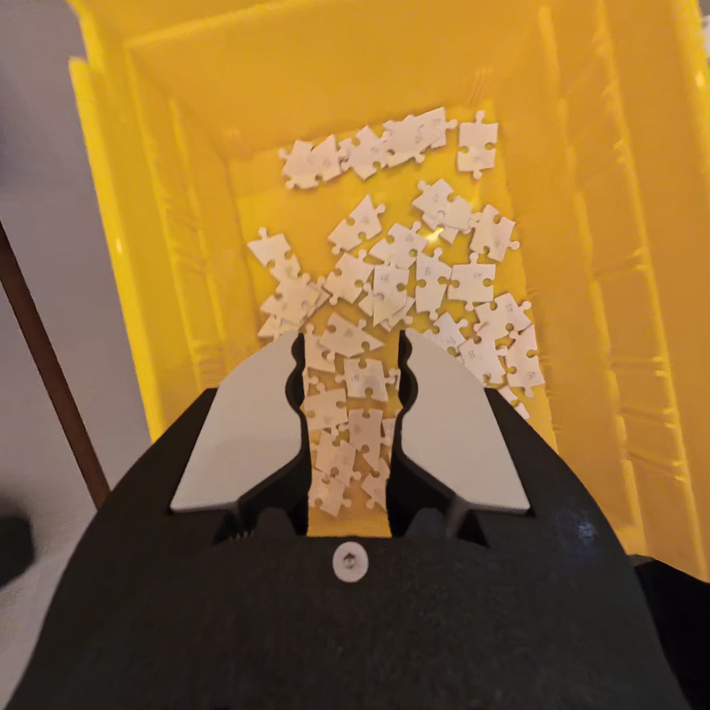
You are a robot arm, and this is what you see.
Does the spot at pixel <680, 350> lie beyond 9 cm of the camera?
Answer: yes
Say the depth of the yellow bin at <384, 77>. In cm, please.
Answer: about 17 cm
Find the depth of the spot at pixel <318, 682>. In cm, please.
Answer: about 4 cm
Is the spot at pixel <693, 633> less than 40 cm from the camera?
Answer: yes
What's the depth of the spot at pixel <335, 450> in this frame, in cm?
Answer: about 21 cm
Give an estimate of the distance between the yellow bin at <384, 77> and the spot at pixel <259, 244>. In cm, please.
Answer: about 12 cm
